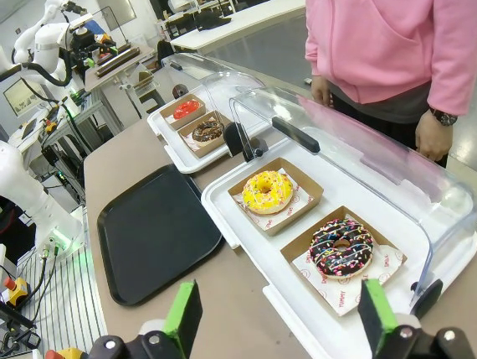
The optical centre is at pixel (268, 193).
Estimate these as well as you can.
With axes x right, y down, z forward, give the vector in meters that goes from the camera to the yellow donut.
[-0.003, 0.002, 0.545]
